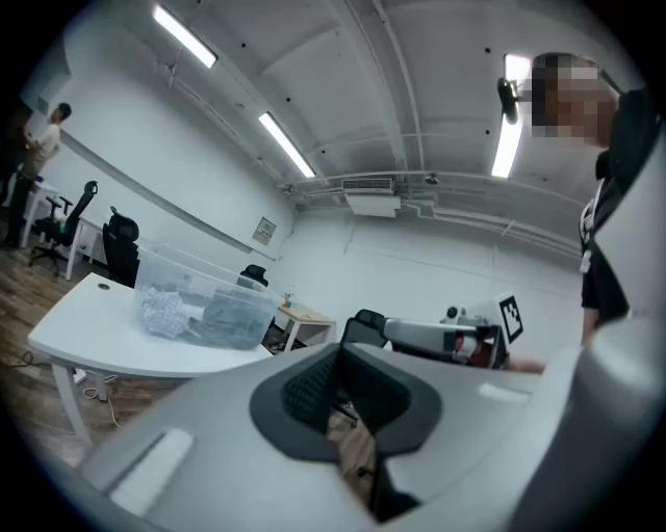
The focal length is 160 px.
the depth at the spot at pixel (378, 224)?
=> 10.1 feet
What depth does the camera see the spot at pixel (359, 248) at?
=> 10.1 feet
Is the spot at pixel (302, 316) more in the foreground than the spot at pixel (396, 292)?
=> Yes
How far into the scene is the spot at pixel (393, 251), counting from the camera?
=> 9.1 feet
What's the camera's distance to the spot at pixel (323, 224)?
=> 12.0 feet
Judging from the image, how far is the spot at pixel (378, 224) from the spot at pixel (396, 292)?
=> 4.6 feet
